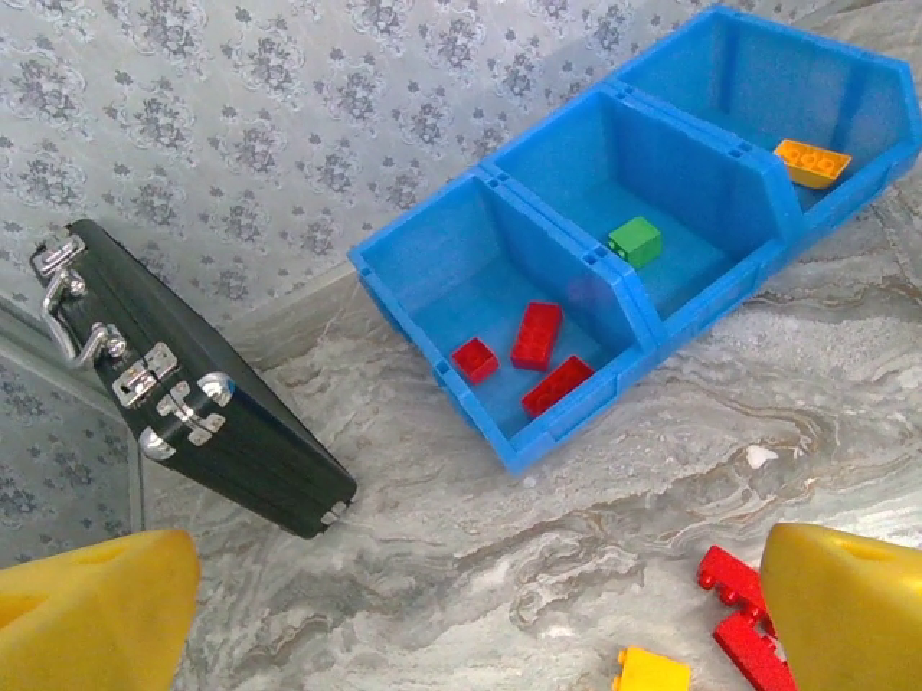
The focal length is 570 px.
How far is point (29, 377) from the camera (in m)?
0.595
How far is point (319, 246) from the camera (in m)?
0.680
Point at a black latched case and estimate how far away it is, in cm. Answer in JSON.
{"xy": [203, 416], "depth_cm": 33.6}
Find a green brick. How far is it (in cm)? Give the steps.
Pixel: (636, 241)
Edges: (624, 225), (649, 262)
Apparent size = √((649 − 624)² + (262 − 225)²) = 45 px
Actual size ≈ 4.3 cm
Depth = focal length × actual size ÷ apparent size = 570 × 4.3 ÷ 45 = 54.5 cm
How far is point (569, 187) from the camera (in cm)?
60.8
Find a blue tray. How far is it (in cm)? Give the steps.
Pixel: (667, 143)
Edges: (575, 99), (734, 306)
Apparent size = √((734 − 575)² + (306 − 99)²) = 261 px
Actual size ≈ 24.8 cm
Depth = focal length × actual size ÷ apparent size = 570 × 24.8 ÷ 261 = 54.2 cm
